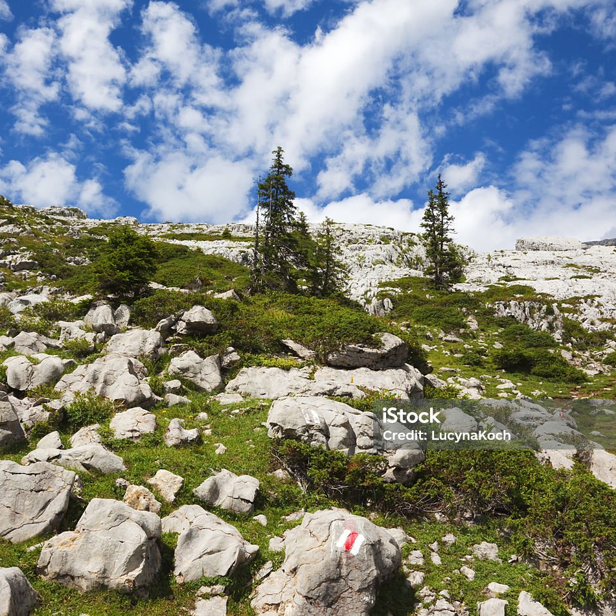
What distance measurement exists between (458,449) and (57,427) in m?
16.3

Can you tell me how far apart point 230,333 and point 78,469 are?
1411 centimetres

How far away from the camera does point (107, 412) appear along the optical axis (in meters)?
16.7

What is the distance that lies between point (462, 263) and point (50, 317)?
169 feet

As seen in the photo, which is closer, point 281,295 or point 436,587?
point 436,587

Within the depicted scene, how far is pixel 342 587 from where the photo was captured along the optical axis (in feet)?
29.8

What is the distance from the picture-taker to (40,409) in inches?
630

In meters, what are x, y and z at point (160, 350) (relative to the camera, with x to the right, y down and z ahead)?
(-9.26, 2.70, 24.03)

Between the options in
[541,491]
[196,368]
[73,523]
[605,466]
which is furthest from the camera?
[196,368]

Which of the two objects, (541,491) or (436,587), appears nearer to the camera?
(436,587)

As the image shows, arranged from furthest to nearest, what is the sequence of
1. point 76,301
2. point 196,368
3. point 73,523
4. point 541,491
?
point 76,301, point 196,368, point 541,491, point 73,523

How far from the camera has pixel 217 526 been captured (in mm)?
10529

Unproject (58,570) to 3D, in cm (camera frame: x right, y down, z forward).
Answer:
(-569, 600, 867)

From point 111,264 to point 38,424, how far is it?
17.0 m

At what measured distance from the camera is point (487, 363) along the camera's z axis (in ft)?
109

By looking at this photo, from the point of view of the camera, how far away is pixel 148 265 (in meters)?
30.9

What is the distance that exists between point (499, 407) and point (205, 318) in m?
18.7

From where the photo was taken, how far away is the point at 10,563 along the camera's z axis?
857cm

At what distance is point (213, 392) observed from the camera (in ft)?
72.0

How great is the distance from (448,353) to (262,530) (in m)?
27.9

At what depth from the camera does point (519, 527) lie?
12450mm

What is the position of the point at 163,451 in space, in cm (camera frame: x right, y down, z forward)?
(-533, 531, 1409)
